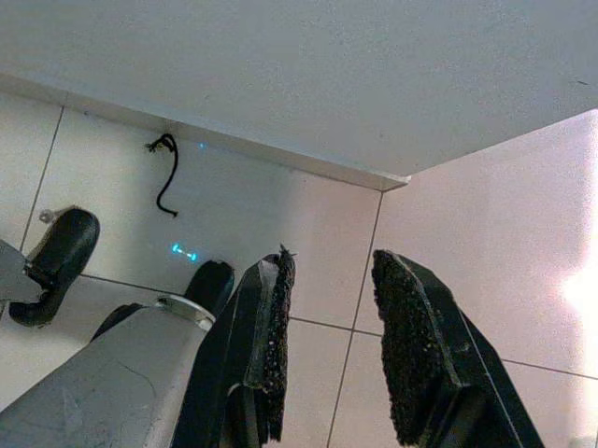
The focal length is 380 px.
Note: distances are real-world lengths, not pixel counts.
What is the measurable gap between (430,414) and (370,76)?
282 mm

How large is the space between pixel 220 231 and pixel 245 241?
1.91 inches

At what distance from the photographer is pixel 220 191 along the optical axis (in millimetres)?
685

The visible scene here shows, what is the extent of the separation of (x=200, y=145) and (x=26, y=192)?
29.9cm

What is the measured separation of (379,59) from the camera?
28.1 centimetres

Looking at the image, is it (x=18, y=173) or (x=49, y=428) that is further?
(x=18, y=173)

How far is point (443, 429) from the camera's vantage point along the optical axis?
72 mm

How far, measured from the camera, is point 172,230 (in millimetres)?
680

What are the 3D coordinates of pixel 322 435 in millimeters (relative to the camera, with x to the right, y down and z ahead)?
(43, 396, 691)

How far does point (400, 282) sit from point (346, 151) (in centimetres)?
43.0

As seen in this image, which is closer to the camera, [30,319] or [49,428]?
[49,428]

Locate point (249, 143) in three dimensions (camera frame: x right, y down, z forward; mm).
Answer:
(-74, -113, 559)

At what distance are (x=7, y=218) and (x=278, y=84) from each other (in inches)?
21.25

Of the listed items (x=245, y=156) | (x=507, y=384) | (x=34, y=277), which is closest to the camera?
(x=507, y=384)

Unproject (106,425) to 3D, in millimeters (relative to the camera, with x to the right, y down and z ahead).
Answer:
(-66, 70, 129)

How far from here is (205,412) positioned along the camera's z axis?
0.209 ft

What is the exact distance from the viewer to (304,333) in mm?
698

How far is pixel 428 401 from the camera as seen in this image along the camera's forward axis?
7.3cm

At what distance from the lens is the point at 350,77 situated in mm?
316

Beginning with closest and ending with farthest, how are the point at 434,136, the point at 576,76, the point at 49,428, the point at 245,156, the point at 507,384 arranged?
the point at 507,384 < the point at 49,428 < the point at 576,76 < the point at 434,136 < the point at 245,156

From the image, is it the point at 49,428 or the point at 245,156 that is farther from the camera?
the point at 245,156

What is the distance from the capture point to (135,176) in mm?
662

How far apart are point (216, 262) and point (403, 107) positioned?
0.43 meters
